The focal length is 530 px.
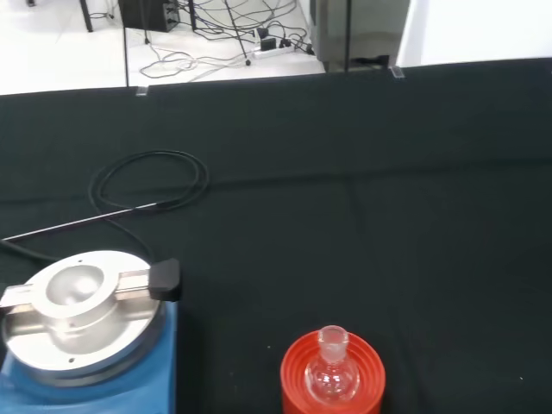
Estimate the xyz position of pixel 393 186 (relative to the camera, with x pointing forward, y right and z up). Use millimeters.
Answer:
(772, 169, 31)

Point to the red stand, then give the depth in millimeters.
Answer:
[295, 385], 487 millimeters

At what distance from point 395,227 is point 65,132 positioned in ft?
1.87

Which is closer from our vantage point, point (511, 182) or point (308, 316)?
point (308, 316)

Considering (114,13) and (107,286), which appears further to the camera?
(114,13)

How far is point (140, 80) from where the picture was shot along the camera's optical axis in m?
2.60

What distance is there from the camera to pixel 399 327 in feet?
1.91

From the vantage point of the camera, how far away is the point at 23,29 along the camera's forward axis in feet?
10.02

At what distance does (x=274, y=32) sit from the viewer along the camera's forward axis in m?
3.03

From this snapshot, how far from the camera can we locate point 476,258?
0.66m

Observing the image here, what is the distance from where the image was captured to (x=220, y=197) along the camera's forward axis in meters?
0.76

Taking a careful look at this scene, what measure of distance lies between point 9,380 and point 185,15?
3056mm

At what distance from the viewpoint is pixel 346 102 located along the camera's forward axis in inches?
37.88

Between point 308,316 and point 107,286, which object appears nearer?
point 107,286

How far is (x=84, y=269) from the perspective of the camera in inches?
19.64

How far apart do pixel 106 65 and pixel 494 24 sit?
188.1 centimetres

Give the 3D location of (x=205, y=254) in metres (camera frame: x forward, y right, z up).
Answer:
(0.672, -0.093, -0.059)

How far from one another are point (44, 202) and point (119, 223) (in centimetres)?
12.6
